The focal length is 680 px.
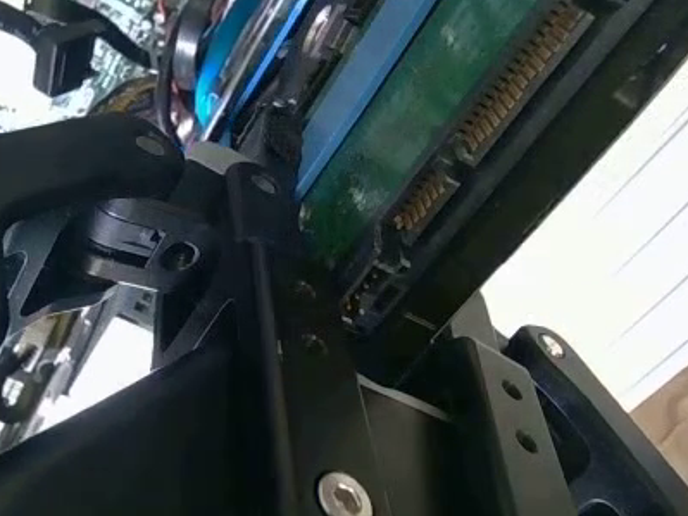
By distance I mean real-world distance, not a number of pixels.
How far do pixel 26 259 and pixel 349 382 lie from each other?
47 millimetres

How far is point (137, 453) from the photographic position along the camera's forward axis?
0.067 metres

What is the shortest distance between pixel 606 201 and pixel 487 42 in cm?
32.4

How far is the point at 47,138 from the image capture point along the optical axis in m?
0.091

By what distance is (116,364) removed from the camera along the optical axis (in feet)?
0.760

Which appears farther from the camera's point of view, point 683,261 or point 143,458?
point 683,261

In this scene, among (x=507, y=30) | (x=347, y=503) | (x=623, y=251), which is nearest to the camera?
(x=347, y=503)

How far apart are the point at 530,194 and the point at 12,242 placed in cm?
7.0

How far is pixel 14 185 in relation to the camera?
0.264 feet

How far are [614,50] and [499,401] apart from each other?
0.047m

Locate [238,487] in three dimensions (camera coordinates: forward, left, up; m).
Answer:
(0.070, 0.011, -0.023)

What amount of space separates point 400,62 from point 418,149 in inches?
0.94

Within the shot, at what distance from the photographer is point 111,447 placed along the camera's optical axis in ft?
0.216

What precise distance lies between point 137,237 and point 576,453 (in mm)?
74

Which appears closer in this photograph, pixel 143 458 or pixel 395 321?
pixel 143 458

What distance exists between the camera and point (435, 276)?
10.4 cm

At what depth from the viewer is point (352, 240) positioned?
0.111 metres

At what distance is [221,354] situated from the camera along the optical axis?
8.4cm

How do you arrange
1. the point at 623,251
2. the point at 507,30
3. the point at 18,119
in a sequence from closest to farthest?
1. the point at 507,30
2. the point at 18,119
3. the point at 623,251

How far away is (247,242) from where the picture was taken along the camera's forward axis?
94 mm

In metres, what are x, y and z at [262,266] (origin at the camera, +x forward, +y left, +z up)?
(0.090, 0.011, -0.001)

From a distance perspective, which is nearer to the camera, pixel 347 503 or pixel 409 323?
pixel 347 503

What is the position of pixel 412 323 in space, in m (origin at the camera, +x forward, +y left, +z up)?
(0.109, -0.011, -0.010)
